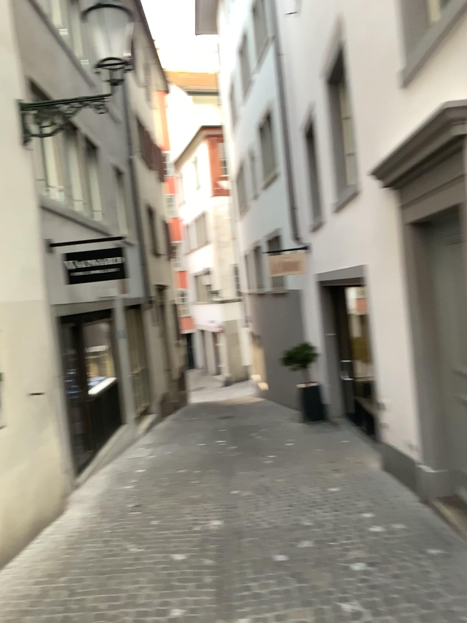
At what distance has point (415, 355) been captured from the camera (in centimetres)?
439

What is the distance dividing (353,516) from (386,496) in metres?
0.56

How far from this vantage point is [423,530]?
3889 mm

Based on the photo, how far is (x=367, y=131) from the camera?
189 inches

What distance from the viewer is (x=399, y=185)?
434cm

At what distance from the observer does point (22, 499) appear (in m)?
4.24

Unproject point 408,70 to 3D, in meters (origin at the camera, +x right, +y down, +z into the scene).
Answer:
(1.27, -1.74, 3.81)

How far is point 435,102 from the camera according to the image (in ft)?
11.0

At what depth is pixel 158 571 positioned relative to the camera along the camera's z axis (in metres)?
3.65

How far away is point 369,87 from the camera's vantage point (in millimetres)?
4617

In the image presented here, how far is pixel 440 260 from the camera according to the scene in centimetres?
416

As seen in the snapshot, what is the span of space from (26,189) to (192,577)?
11.9 ft

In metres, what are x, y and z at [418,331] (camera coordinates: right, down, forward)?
(1.55, 0.18, 4.38)

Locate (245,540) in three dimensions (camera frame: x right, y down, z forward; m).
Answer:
(0.09, 1.80, 4.08)

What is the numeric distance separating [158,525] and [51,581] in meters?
1.12
